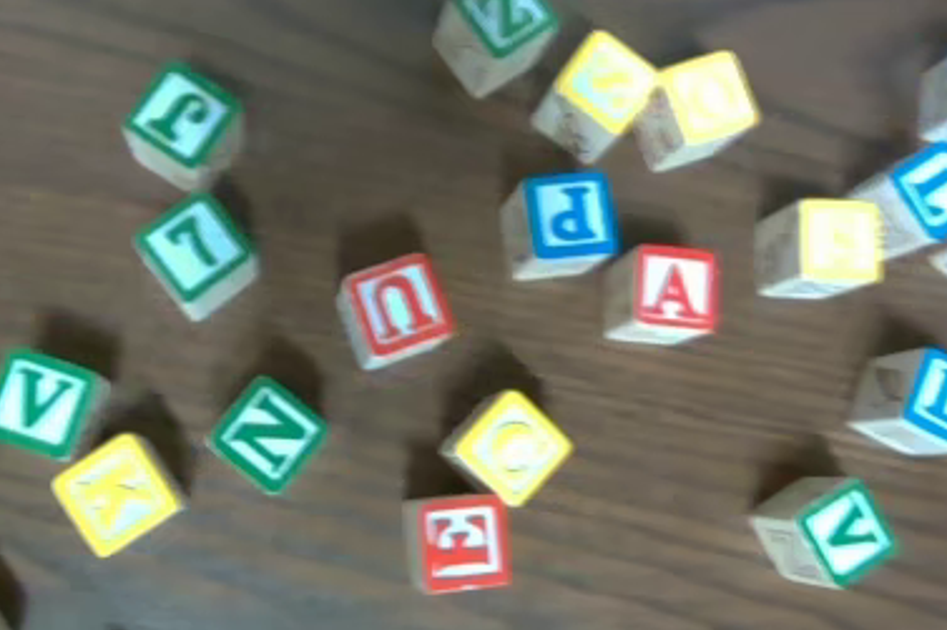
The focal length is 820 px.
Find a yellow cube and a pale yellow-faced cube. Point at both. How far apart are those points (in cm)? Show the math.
Yellow cube: at (114, 490), depth: about 26.2 cm
Pale yellow-faced cube: at (594, 101), depth: about 29.2 cm
Offset in the image plane: about 21.2 cm
Depth offset = 29.2 - 26.2 = 3.0 cm
Total distance = sqrt(offset in the image plane^2 + depth offset^2) = sqrt(21.2^2 + 3.0^2) = 21.4 cm
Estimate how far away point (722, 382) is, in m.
0.318
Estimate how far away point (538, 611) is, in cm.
30.3
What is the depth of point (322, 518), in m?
0.298
